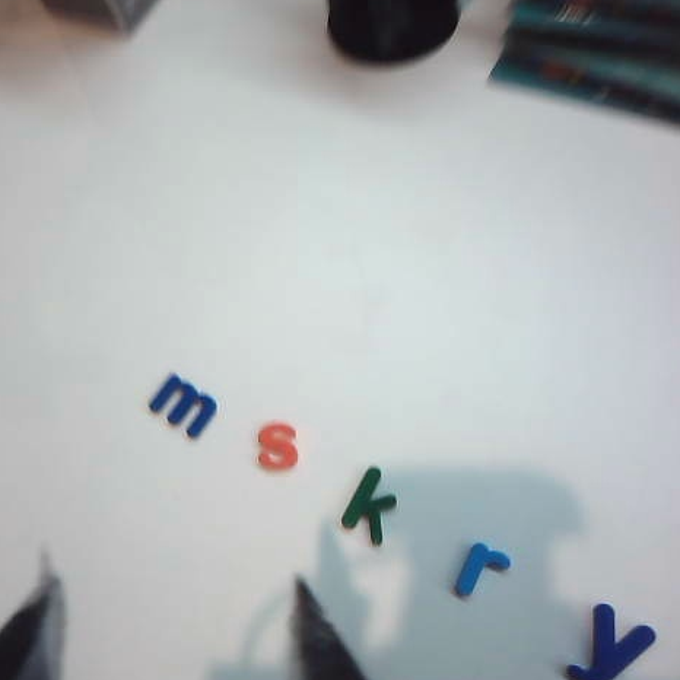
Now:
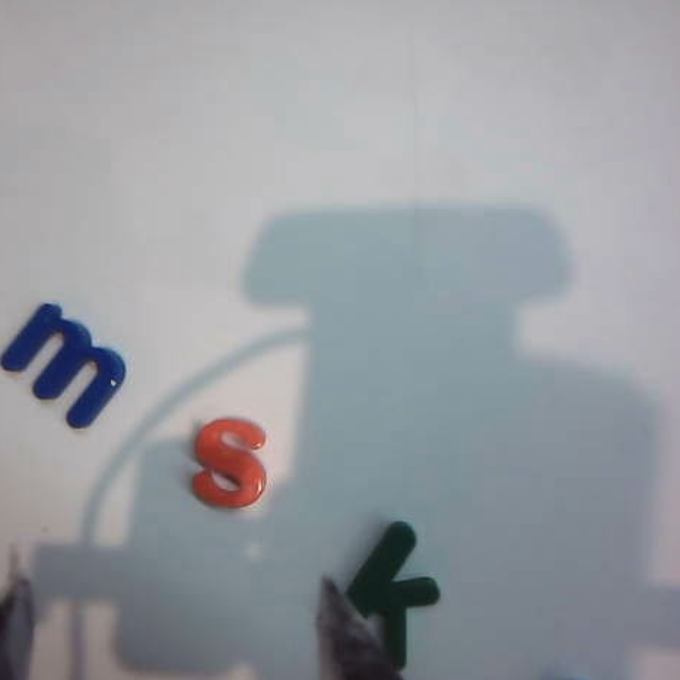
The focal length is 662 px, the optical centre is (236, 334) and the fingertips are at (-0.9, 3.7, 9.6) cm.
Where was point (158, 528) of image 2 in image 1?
[238, 486]
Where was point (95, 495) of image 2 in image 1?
[202, 472]
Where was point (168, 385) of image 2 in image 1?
[241, 410]
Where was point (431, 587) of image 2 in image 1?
[392, 498]
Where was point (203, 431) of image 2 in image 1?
[261, 430]
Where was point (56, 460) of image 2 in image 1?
[180, 457]
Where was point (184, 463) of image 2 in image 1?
[251, 450]
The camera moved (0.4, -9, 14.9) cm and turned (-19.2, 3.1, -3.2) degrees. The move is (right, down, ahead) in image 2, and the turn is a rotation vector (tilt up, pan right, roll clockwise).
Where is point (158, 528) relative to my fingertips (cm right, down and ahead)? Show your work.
Match in image 1: (238, 486)
Lens distortion: small
Corrected for the turn = (238, 486) rotated by (19.2, -3.1, 3.2) degrees = (200, 260)
Disparity in y = 260 - 528 = -268 px
Pixels from centre = 260 - 334 = -74 px
Depth = (focal length * move down - pixels from centre * move ahead) / disparity = (662 * (-9) - (-74) * 14.9) / (-268) = (-5958 - (-1102.6)) / (-268) = -4855.4 / (-268) = 18.1 cm
Right of the camera = (x - centre x) * depth / focal length = (158 - 236) * 18.1 / 662 = -2.1 cm
Down from the camera = (y - centre y) * depth / focal length = (528 - 334) * 18.1 / 662 = 5.3 cm
From the fingertips = (right, down, depth) - fingertips = (-2.1, 5.3, 18.1) - (-0.9, 3.7, 9.6) = (-1.2, 1.6, 8.5) cm
If I closed now, would that point be between the fingertips? no
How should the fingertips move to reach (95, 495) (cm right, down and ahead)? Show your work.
Match in image 1: (202, 472)
Lens distortion: small
Corrected for the turn = (202, 472) rotated by (19.2, -3.1, 3.2) degrees = (165, 245)
Disparity in y = 245 - 495 = -250 px
Pixels from centre = 245 - 334 = -89 px
Depth = (focal length * move down - pixels from centre * move ahead) / disparity = (662 * (-9) - (-89) * 14.9) / (-250) = (-5958 - (-1326.1)) / (-250) = -4631.9 / (-250) = 18.5 cm
Right of the camera = (x - centre x) * depth / focal length = (95 - 236) * 18.5 / 662 = -3.9 cm
Down from the camera = (y - centre y) * depth / focal length = (495 - 334) * 18.5 / 662 = 4.5 cm
From the fingertips = (right, down, depth) - fingertips = (-3.9, 4.5, 18.5) - (-0.9, 3.7, 9.6) = (-3.0, 0.8, 8.9) cm
If I closed now, would that point be between the fingertips? no
